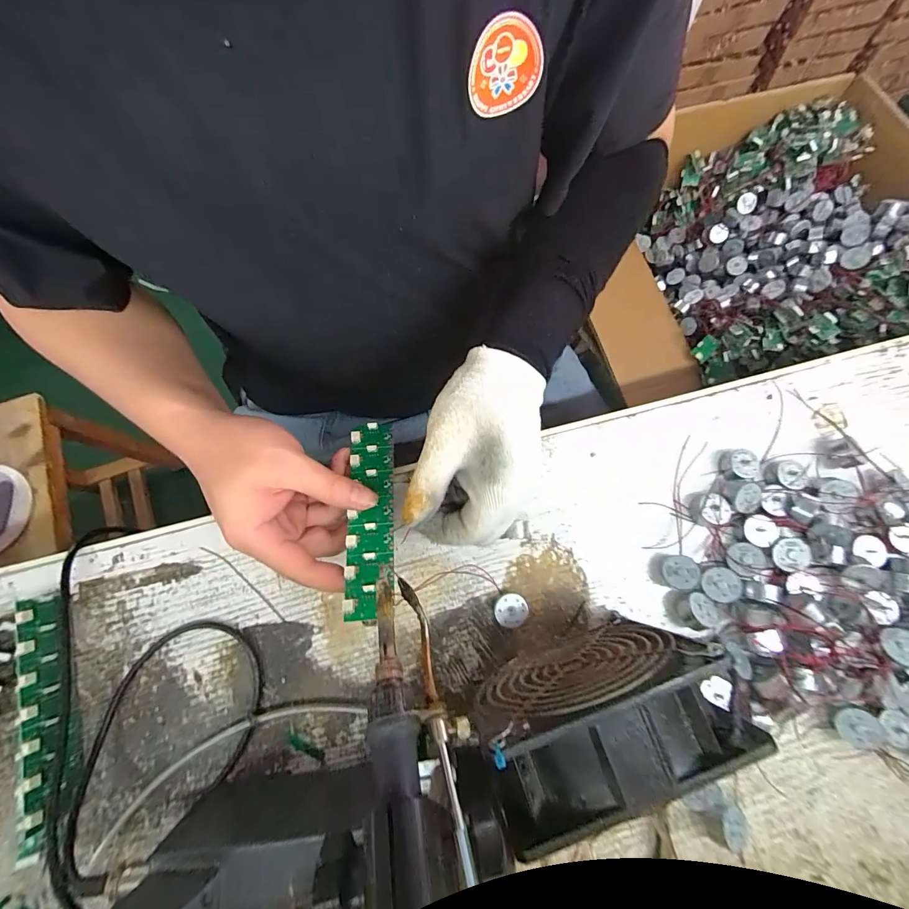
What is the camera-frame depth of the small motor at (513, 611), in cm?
28.6
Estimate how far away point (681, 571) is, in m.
0.28
